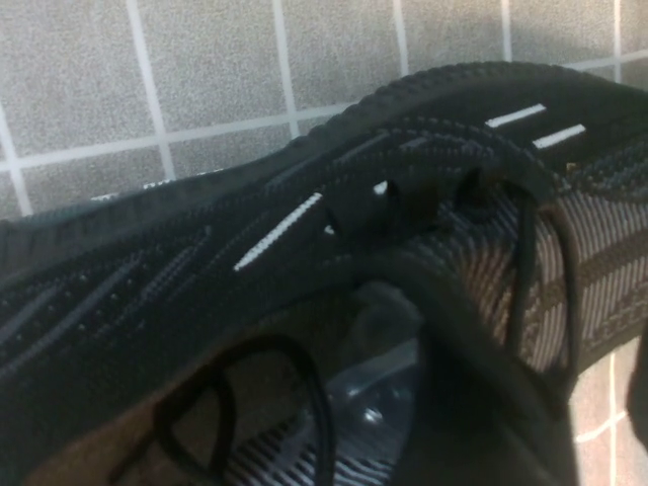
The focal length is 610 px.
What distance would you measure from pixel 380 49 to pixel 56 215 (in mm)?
106

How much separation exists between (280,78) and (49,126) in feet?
0.21

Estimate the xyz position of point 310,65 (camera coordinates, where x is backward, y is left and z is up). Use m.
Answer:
(-0.181, 0.002, 0.055)

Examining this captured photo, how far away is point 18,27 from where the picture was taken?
15.4 cm

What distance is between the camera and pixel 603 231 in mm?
160

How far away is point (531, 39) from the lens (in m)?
0.20

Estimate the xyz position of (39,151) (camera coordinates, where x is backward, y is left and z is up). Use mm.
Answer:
(-162, 73, 26)

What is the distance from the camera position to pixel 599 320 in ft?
0.54

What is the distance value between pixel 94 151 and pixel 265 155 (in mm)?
48

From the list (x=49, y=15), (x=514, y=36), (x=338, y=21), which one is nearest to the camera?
(x=49, y=15)

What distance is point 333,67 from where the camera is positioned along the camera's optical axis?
18.4cm

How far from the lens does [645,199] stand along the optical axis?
0.17 metres

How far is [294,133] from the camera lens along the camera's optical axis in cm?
18.4

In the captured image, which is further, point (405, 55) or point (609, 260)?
point (405, 55)

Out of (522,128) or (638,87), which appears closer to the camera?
(522,128)

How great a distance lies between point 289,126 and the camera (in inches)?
7.21

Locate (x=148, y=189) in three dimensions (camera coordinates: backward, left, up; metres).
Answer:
(-0.165, 0.045, 0.016)

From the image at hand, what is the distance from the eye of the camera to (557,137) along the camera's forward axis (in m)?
0.17

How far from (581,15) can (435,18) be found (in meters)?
0.06

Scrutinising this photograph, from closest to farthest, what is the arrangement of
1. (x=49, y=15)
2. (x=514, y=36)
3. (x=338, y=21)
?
(x=49, y=15), (x=338, y=21), (x=514, y=36)

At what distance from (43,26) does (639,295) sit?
176mm

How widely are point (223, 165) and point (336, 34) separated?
52 millimetres
